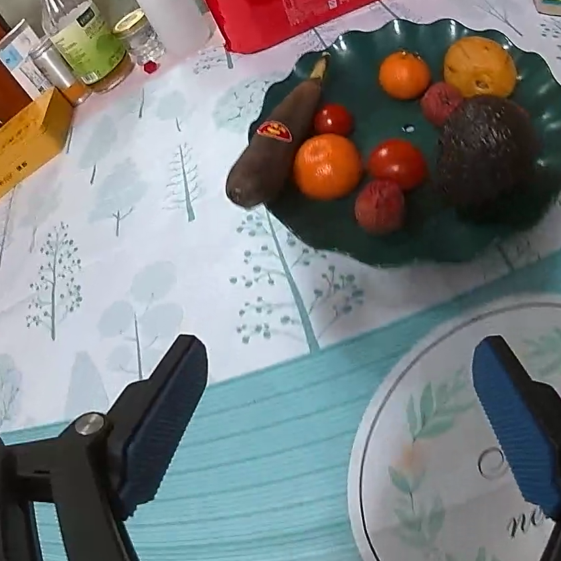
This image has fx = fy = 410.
Operator: If the image were cropped to keep only x >= width / 2, would the part of the green plate seen at (432, 235) be cut out?
A) yes
B) no
Robot: B
Operator: Is the arm less likely to bump nearby things while moving the wrinkly dark-brown fruit seen at (488, 144) than while moving the red fruit seen at (379, 205)?
A) yes
B) no
Robot: B
Operator: From the middle of the image, which direction, right or left, should a sideways sweep go so that it meets the green plate seen at (432, 235) on its way to the border?
A) left
B) right
Robot: B
Operator: Would moving the wrinkly dark-brown fruit seen at (488, 144) rightward in the camera view bring it horizontally closer to the red fruit seen at (379, 205)?
A) no
B) yes
Robot: A
